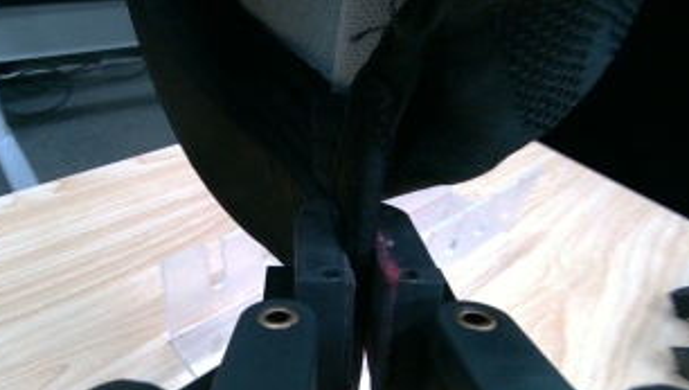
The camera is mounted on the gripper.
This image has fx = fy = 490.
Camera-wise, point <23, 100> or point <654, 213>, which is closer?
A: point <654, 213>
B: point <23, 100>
A
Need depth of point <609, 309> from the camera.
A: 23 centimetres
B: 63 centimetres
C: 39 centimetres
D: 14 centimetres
C
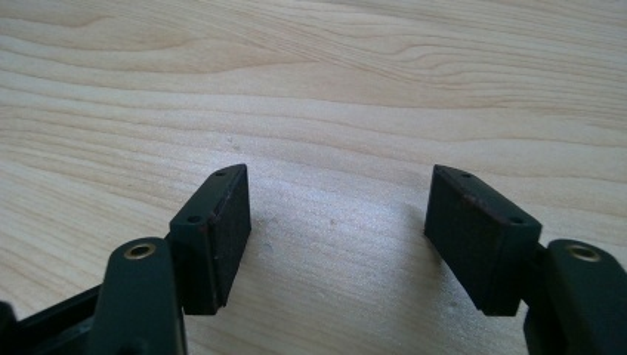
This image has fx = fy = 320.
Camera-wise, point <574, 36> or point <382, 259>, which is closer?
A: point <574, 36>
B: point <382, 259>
B
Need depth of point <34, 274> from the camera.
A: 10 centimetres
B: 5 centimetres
A
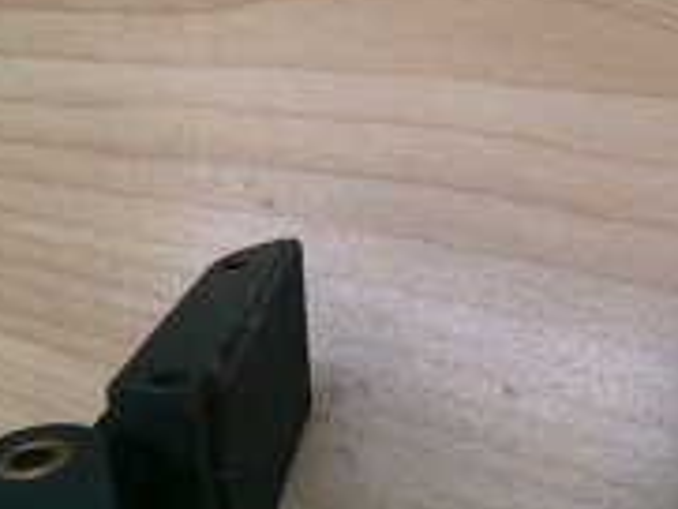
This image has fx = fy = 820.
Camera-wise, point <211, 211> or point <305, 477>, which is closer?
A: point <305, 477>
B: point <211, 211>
A
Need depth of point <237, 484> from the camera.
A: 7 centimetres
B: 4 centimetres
A
